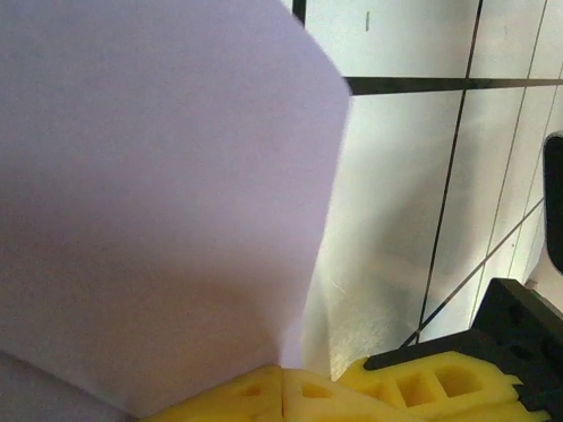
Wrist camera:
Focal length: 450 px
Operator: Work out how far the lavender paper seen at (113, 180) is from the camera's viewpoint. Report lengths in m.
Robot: 0.058 metres
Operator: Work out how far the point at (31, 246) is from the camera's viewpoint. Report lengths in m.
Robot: 0.051 metres
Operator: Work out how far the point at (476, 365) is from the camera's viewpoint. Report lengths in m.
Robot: 0.119 metres
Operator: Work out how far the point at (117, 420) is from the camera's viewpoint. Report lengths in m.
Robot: 0.068 metres
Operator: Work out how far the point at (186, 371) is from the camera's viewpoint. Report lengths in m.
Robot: 0.077 metres
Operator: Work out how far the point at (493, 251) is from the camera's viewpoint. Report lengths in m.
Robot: 0.282 metres
